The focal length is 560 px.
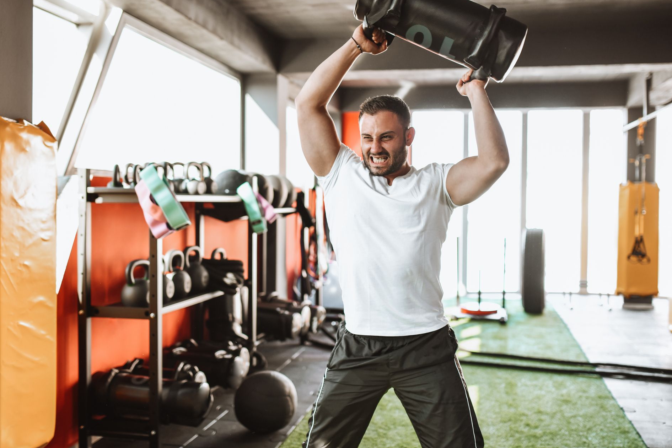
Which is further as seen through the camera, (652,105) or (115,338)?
(652,105)

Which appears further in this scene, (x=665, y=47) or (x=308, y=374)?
(x=665, y=47)

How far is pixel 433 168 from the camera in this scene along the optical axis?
1689 mm

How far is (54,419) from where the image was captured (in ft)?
6.76

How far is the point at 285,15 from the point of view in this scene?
14.4 ft

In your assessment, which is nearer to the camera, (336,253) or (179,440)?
(336,253)

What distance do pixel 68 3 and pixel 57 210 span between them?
1169 millimetres

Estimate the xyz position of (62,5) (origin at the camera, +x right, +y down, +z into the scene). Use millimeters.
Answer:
(-1374, -1097, 2833)

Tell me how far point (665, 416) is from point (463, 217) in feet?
14.8

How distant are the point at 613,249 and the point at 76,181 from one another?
6.79 metres

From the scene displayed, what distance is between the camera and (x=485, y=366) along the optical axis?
3979 mm

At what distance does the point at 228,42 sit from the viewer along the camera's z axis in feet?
13.5

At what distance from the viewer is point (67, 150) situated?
115 inches

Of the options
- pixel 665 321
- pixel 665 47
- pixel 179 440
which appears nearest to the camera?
pixel 179 440

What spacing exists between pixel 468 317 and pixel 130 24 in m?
4.04

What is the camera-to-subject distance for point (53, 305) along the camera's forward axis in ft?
6.67

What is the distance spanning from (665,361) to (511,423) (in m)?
1.98

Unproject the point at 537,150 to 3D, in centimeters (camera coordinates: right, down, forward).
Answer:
(259, -95, 726)

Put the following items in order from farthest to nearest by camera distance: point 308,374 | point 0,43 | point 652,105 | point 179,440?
1. point 652,105
2. point 308,374
3. point 179,440
4. point 0,43

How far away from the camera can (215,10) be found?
389 cm

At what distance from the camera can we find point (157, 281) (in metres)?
2.59

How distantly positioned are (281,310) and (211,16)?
214cm

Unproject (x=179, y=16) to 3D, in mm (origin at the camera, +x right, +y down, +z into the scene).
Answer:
(-955, -1270, 3441)
